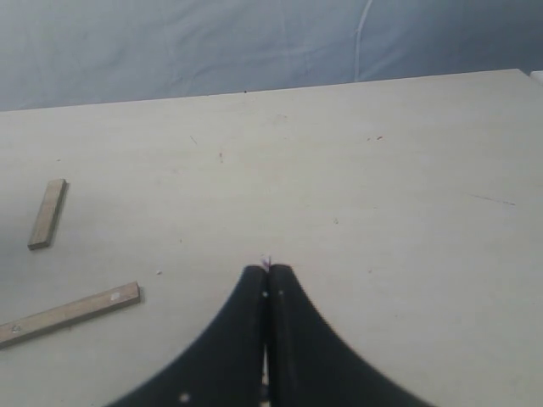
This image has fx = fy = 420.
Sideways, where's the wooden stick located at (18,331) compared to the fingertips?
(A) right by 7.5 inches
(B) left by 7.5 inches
B
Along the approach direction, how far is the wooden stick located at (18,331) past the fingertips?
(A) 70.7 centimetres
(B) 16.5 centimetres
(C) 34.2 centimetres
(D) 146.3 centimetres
B
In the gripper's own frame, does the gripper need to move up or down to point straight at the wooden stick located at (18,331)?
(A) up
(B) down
B
